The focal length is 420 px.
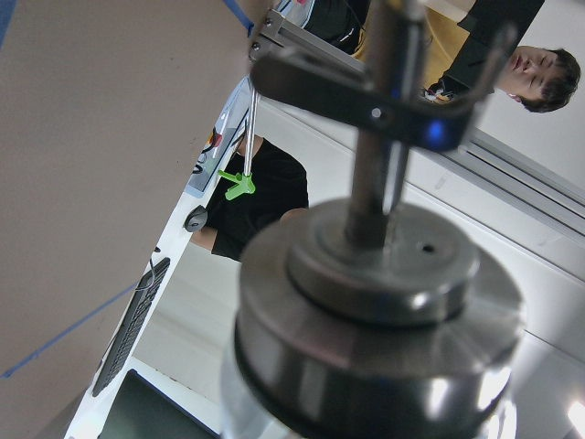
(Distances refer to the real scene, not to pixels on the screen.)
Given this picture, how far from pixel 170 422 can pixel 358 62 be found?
0.690 meters

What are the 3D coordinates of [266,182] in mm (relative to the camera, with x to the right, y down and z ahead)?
(-100, -132, 1559)

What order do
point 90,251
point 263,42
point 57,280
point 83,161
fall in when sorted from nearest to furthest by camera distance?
point 83,161, point 57,280, point 90,251, point 263,42

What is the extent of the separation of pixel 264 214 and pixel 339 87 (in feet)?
4.791

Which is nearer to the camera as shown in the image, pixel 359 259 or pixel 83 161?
pixel 359 259

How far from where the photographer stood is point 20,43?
0.210 metres

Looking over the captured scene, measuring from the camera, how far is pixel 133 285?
0.641 m

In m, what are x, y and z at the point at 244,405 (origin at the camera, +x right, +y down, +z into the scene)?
(-0.016, 0.063, 0.141)

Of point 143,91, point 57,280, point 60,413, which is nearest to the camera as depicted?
point 143,91

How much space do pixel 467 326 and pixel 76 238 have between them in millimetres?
359

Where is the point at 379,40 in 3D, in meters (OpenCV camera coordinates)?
(0.023, -0.048, 0.114)

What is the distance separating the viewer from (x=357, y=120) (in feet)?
0.392

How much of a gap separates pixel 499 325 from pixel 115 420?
891mm

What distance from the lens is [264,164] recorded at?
5.093 feet

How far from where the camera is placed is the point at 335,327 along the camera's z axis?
116mm

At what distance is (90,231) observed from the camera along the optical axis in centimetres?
40.1

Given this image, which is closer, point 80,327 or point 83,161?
point 83,161

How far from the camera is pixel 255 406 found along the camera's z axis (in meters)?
0.135

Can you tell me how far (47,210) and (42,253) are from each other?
0.152 ft

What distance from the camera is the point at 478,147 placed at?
54.4 cm

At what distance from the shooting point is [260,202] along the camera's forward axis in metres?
1.566

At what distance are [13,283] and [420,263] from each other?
322 mm

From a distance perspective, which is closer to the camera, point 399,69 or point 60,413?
point 399,69
